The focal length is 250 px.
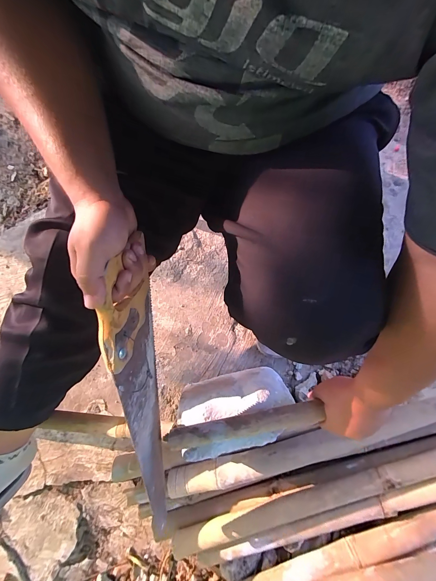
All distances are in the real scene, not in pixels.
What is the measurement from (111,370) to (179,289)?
399mm

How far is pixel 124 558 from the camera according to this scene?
596 millimetres

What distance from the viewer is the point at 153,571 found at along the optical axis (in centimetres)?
58.8

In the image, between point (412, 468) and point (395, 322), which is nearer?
point (395, 322)

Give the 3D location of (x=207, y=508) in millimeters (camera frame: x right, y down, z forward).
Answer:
(-24, 474, 552)

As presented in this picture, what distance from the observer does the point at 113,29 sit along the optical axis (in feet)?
0.706

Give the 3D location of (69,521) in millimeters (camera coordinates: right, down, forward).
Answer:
(-346, 538, 592)

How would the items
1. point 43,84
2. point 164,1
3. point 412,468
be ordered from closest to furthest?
1. point 164,1
2. point 43,84
3. point 412,468

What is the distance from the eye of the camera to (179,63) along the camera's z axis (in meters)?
0.208

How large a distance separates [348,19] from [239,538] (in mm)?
734

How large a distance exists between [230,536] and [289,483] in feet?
0.502

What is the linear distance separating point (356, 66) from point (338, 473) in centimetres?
67.2

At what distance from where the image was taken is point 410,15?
130 millimetres

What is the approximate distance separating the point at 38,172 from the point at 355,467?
1.121 metres

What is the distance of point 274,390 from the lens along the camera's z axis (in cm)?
48.2

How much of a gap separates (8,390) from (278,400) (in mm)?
446

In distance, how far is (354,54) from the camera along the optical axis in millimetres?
157

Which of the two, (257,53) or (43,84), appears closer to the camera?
(257,53)

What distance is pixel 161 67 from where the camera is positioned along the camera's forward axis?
215mm

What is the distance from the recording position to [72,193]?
25.9 centimetres

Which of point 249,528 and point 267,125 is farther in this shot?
point 249,528

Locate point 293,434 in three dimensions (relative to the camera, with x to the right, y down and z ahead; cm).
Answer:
(15.5, 29.6, 52.1)

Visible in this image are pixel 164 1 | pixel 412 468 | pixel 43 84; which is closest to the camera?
pixel 164 1
